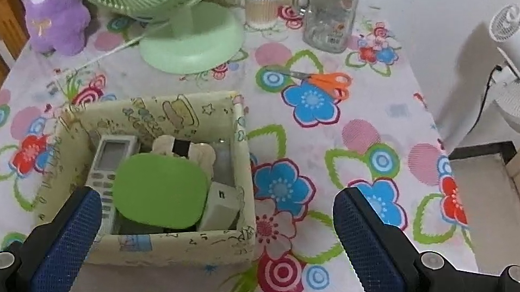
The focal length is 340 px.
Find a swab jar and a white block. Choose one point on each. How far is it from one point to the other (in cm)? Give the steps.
Swab jar: at (260, 4), depth: about 51.8 cm
White block: at (222, 204), depth: about 29.4 cm
Offset across the image: about 25.8 cm
Depth offset = 51.8 - 29.4 = 22.4 cm
Distance = sqrt(offset across the image^2 + depth offset^2) = sqrt(25.8^2 + 22.4^2) = 34.2 cm
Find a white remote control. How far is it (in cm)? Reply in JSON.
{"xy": [105, 164], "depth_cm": 34.4}
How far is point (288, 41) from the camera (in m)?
0.532
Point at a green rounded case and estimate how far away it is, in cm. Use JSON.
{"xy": [160, 185], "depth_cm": 31.9}
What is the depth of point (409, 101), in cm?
43.1
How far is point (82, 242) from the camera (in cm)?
9.6
